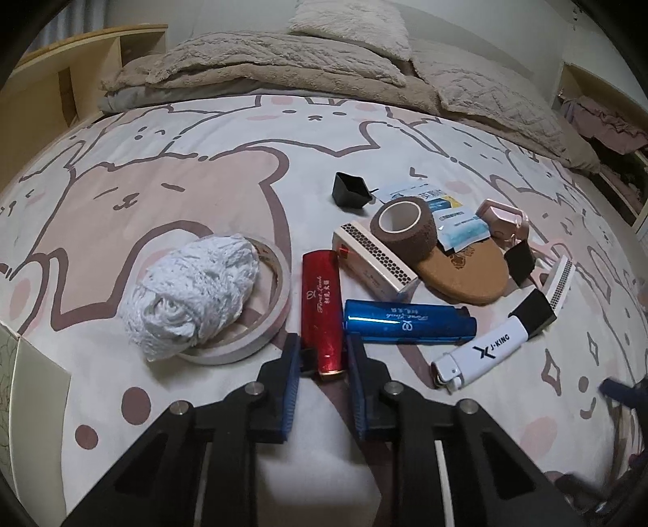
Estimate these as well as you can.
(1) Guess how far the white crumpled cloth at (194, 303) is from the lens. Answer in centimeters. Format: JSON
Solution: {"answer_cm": 9}
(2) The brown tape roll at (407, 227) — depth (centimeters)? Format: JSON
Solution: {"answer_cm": 14}
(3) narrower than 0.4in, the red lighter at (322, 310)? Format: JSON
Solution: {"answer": false}
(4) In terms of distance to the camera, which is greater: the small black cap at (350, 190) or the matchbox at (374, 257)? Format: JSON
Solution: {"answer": "small black cap"}
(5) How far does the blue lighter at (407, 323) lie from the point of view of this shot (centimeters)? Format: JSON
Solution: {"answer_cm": 13}
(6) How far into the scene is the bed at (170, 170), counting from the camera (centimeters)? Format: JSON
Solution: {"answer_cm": 22}
